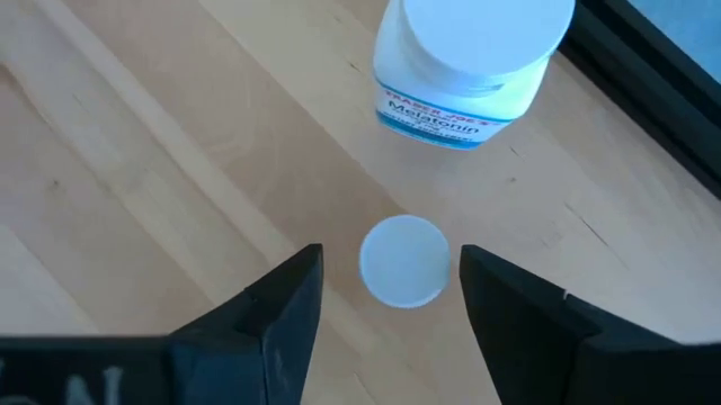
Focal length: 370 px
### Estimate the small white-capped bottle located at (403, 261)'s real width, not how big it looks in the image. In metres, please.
roughly 0.024 meters

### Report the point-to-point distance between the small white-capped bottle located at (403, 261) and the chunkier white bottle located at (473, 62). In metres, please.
They're about 0.051 meters apart.

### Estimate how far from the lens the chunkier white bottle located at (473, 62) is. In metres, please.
0.080 meters or so.

